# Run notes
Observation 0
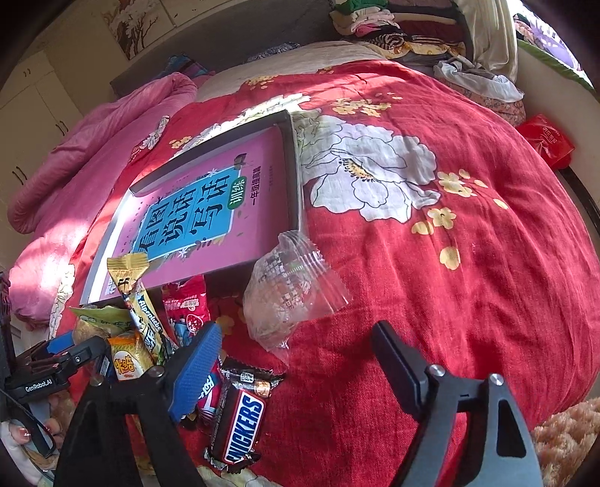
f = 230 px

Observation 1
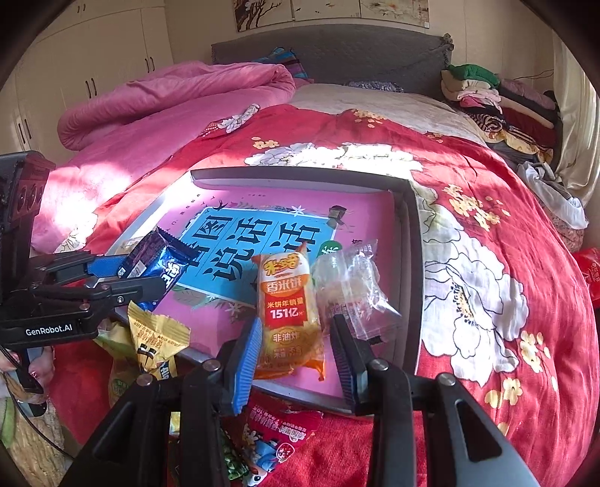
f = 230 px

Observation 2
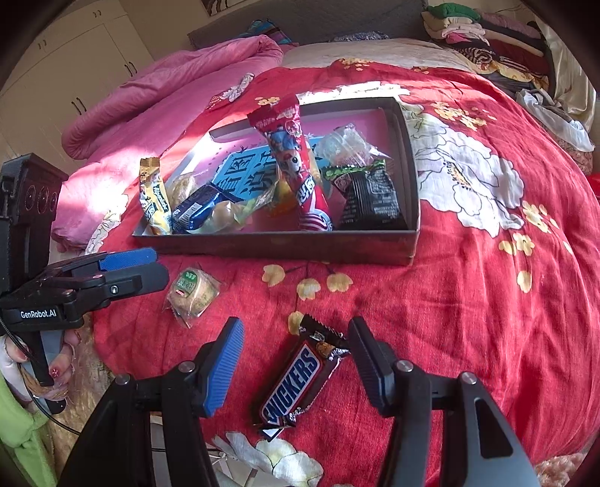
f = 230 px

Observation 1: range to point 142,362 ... 3.4 inches.
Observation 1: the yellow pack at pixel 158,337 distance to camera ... 3.8 inches.
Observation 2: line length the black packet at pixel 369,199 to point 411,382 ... 4.6 inches.
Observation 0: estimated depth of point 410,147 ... 7.4 inches.
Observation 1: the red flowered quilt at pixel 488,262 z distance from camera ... 6.4 inches.
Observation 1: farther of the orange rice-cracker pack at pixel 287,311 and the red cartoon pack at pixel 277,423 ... The orange rice-cracker pack.
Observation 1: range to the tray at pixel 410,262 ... 6.4 inches.
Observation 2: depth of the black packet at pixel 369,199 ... 5.7 inches.
